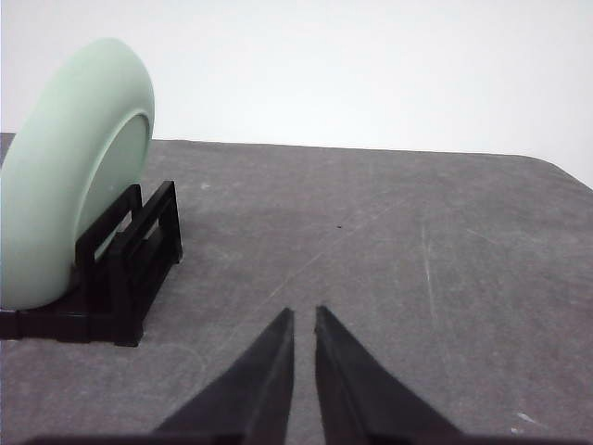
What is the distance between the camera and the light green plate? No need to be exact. 23 centimetres
